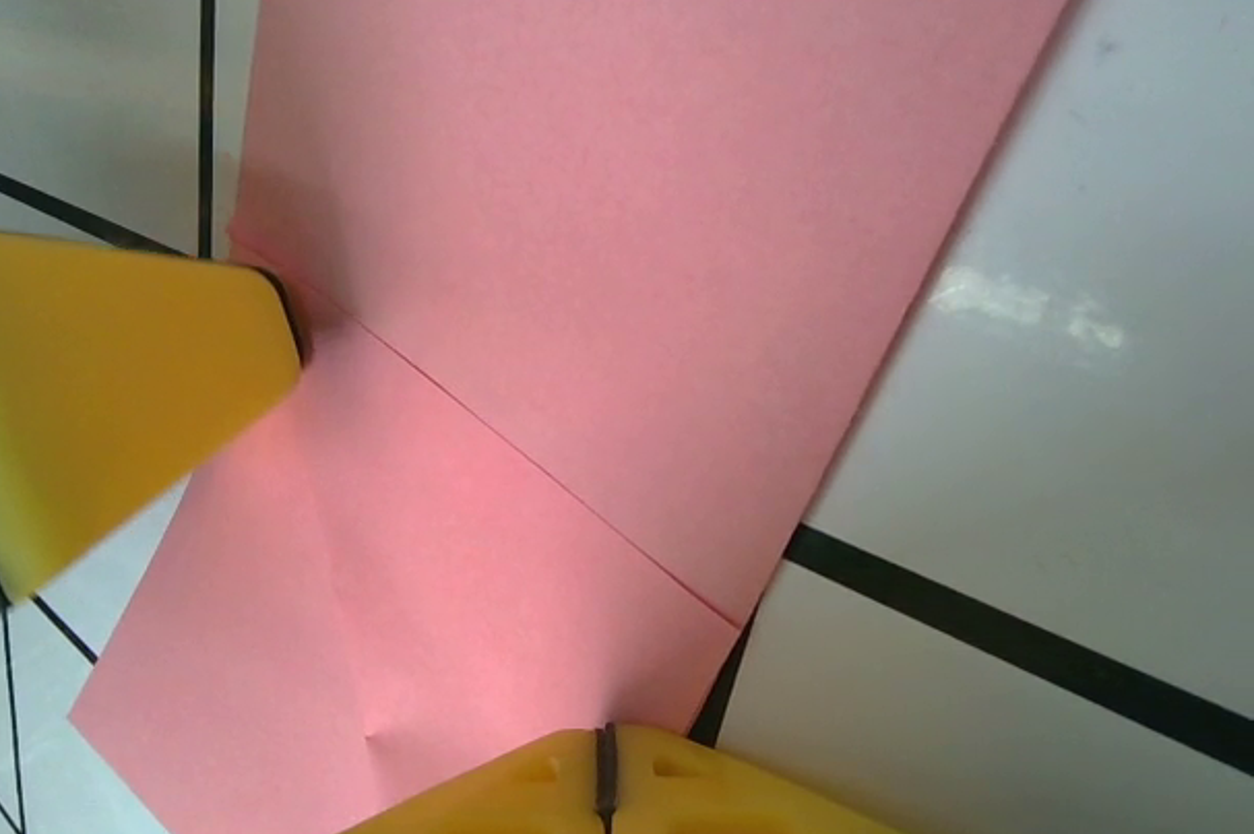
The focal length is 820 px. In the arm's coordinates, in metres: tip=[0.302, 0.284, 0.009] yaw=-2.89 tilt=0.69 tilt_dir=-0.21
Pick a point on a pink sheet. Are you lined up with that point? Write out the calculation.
Pink sheet: at (622, 217)
Where the gripper would land if it went straight down: (621, 766)
Gap right in the picture ≈ 0.002 m
Gap up in the picture ≈ 0.061 m
Picture right, in the arm's axes = (cos(yaw), sin(yaw)) = (cos(-2.89), sin(-2.89)) = (-0.969, -0.249)
Picture up, in the arm's axes = (-sin(yaw), cos(yaw)) = (0.249, -0.969)
Move = gap right * picture right + gap up * picture up = 0.002 * (-0.969, -0.249) + 0.061 * (0.249, -0.969) = (0.013, -0.060) m
New position = tip + move = (0.302, 0.284) + (0.013, -0.060) = (0.315, 0.224) m
Length of the move = sqrt(0.013^2 + (-0.060)^2) = 0.061 m
Lined up (within 0.02 m)? 0.061 >= 0.02, so no
